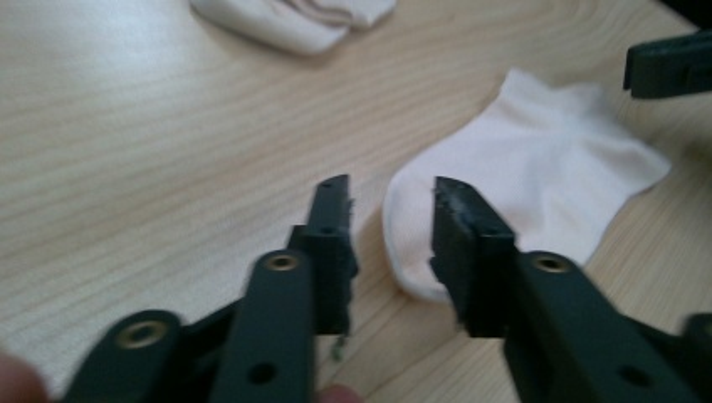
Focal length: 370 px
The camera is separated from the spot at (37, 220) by 10.0 cm.
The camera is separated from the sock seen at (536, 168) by 17.0 cm.
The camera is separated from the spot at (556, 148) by 18.3 cm.
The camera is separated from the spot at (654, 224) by 18.2 cm.
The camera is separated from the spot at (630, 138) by 21.7 cm.
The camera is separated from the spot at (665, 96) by 17.7 cm.
